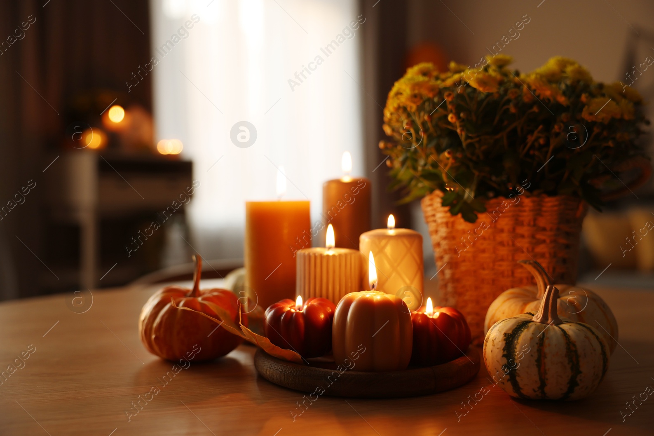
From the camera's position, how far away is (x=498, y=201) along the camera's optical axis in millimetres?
752

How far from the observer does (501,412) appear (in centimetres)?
53

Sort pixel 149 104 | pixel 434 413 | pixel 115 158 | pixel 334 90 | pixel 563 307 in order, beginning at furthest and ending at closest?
pixel 334 90 → pixel 149 104 → pixel 115 158 → pixel 563 307 → pixel 434 413

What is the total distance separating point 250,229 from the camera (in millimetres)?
807

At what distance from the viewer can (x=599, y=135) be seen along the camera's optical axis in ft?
2.43

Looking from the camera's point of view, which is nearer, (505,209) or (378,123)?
(505,209)

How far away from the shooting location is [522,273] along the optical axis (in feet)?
2.51

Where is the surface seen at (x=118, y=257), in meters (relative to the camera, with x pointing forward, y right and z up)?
(3.08, -1.23, -0.23)

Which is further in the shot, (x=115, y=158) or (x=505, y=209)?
(x=115, y=158)

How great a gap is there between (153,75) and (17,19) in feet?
2.54

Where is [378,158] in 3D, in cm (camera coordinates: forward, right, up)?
(436, 43, 50)

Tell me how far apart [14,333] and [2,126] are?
2187 millimetres

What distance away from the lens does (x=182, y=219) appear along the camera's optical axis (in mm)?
3272

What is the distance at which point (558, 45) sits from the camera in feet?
10.8

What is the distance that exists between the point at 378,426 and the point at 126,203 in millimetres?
2491

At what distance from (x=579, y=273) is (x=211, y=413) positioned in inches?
119

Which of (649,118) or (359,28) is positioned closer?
(649,118)

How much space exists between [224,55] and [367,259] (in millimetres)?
3092

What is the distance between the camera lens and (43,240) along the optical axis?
2809 millimetres

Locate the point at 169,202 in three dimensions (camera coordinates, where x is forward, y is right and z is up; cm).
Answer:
(301, -91, 9)

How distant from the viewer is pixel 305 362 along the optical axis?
624 millimetres

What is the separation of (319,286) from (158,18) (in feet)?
10.0

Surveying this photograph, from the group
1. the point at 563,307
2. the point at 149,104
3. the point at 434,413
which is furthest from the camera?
the point at 149,104
